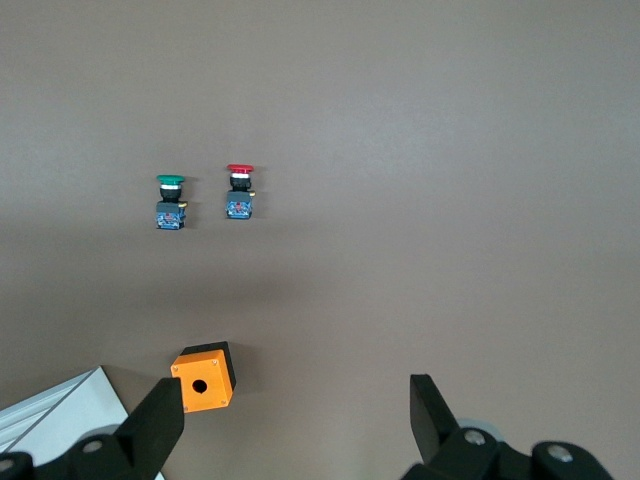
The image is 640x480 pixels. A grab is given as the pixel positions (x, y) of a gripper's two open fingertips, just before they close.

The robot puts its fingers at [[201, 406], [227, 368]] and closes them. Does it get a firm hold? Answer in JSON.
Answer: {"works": false, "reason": "finger_hits_object"}

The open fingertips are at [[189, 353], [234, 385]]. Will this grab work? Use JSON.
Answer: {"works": false, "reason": "too_narrow"}

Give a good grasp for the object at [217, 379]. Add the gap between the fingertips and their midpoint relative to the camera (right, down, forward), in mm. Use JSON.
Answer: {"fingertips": [[185, 373], [240, 370]], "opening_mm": 84, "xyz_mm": [-170, 202, 598]}

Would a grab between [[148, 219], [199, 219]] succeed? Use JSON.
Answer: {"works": true}

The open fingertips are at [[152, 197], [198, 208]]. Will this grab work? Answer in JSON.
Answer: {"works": true}

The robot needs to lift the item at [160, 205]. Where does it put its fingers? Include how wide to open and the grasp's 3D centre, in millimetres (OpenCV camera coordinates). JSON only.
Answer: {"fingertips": [[156, 201], [194, 204]], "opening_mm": 56, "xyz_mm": [-220, -58, 578]}

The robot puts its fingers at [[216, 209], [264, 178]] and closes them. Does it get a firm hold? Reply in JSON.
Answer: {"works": true}

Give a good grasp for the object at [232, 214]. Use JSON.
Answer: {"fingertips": [[224, 189], [262, 193]]}

